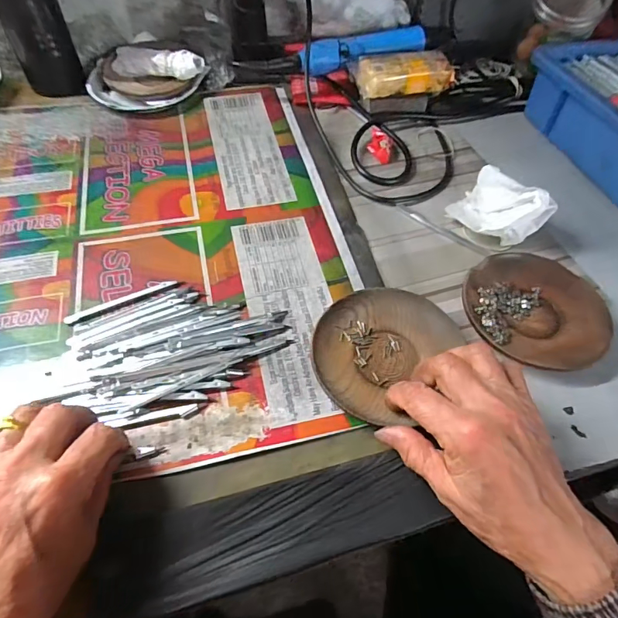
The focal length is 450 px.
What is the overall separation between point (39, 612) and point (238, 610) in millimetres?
609

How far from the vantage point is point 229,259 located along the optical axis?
1.318 ft

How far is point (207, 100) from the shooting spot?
551 millimetres

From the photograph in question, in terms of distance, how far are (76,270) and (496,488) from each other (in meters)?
0.358

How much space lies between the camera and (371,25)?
57.9cm

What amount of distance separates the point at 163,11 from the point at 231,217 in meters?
0.322

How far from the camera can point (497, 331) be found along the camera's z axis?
0.358m

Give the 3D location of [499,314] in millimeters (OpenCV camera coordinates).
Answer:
(158, 4, 371)

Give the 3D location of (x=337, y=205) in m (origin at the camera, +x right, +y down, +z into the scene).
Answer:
(0.028, -0.104, 0.448)

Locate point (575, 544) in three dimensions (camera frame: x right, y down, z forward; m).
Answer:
(0.135, 0.120, 0.227)

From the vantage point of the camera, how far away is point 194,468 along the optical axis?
0.289 meters

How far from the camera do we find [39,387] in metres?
0.319

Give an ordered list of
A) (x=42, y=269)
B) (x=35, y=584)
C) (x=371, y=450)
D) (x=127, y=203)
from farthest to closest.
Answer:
(x=127, y=203) → (x=42, y=269) → (x=371, y=450) → (x=35, y=584)

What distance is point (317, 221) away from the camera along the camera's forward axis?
434 mm

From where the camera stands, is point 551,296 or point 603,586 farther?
point 551,296

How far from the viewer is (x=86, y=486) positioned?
229 mm

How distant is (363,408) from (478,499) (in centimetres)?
9.5

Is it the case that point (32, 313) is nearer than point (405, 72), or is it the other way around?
point (32, 313)

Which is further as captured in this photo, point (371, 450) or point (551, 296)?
point (551, 296)

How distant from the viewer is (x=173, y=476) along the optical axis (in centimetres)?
28.4

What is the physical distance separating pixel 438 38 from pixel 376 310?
1.425 ft

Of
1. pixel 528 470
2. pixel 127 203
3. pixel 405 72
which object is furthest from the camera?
pixel 405 72

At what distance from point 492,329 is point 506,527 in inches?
6.47
